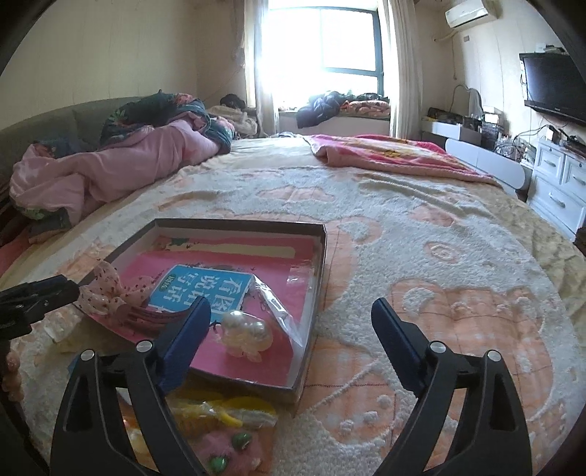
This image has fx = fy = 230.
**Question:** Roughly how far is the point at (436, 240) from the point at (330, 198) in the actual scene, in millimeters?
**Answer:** 243 millimeters

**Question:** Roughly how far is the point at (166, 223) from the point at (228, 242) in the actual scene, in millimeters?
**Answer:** 130 millimeters

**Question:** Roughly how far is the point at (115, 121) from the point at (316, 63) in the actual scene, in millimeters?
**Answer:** 2839 millimeters

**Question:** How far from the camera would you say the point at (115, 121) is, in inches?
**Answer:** 31.5 inches

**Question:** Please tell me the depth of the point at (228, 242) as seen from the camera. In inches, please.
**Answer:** 13.2 inches

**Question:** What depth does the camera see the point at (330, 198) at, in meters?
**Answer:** 0.481 meters

